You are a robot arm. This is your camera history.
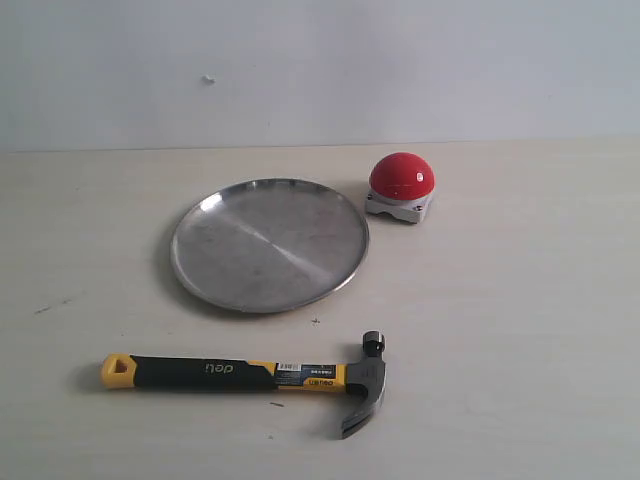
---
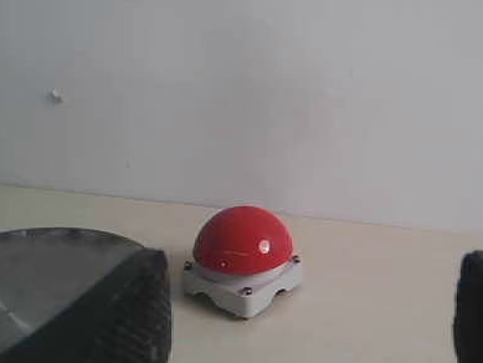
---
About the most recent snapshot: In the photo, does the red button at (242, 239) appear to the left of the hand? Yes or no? Yes
